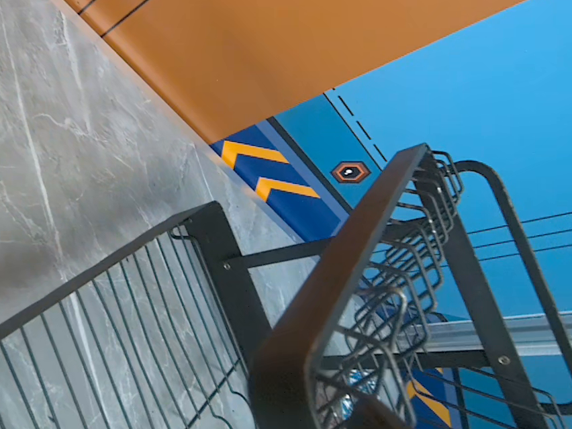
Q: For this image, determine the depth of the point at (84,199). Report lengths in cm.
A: around 37cm
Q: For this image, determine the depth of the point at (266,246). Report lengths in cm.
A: around 64cm
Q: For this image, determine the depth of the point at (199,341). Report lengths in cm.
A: around 47cm
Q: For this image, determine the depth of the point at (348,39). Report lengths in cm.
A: around 49cm
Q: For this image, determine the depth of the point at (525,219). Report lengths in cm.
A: around 72cm
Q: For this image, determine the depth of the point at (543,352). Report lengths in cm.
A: around 92cm
